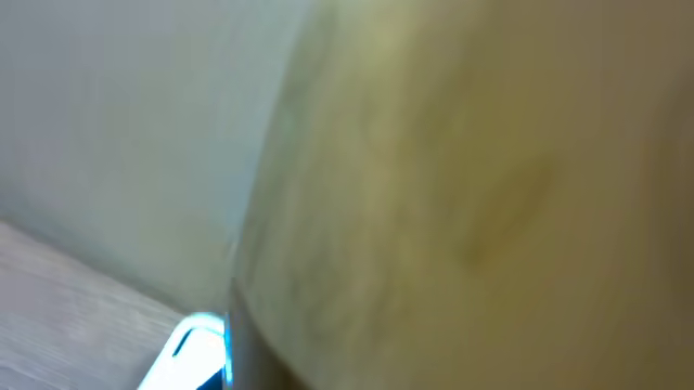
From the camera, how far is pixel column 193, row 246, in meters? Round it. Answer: 0.40 meters.
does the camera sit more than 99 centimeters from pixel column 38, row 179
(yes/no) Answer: No.
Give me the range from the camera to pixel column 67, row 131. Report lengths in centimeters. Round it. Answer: 36 centimeters.
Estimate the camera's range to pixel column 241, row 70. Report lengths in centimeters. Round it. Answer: 29 centimeters.
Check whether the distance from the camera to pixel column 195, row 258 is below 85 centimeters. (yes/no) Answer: Yes.
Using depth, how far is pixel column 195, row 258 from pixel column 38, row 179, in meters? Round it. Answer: 0.20 meters.
